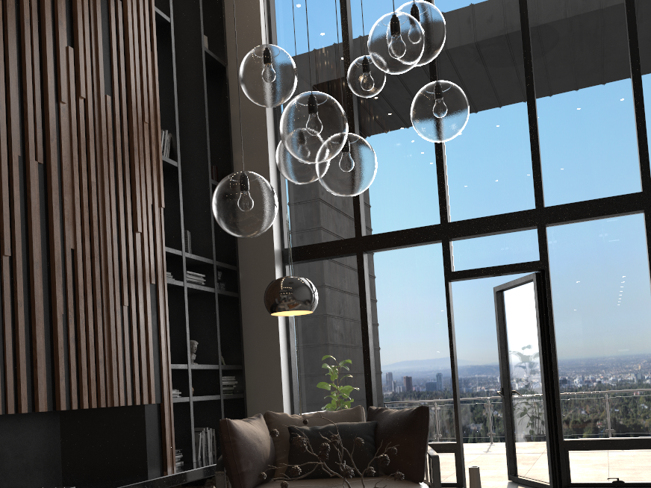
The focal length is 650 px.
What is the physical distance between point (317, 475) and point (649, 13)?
481cm

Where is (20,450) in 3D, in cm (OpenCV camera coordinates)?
(-209, 140, 430)

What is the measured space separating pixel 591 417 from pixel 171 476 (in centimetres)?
357

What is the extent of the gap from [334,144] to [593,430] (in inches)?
172

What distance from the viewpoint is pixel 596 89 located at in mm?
6033

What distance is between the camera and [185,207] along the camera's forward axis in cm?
665

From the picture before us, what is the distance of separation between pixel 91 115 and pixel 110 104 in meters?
0.28

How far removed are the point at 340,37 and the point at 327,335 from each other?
3.06m

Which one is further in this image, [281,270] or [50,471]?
[281,270]

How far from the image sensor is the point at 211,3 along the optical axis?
7492 millimetres

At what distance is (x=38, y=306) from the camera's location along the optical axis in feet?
13.4

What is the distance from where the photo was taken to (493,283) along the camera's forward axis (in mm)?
23426

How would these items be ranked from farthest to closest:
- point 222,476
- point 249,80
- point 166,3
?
1. point 166,3
2. point 222,476
3. point 249,80

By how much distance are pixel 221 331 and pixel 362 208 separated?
1922 millimetres

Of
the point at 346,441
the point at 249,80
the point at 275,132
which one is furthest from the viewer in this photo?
the point at 275,132

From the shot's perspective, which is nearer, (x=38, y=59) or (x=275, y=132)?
(x=38, y=59)

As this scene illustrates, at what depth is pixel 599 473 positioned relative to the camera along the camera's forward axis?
5.37m

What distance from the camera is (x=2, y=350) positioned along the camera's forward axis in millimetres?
3817

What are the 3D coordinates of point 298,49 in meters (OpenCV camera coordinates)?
(-0.28, -2.02, 7.33)

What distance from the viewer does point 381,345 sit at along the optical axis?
6.37 meters

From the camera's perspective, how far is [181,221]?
602 cm

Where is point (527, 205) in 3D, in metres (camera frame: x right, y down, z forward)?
(1.83, -0.34, 6.08)

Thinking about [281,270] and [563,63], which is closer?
[563,63]
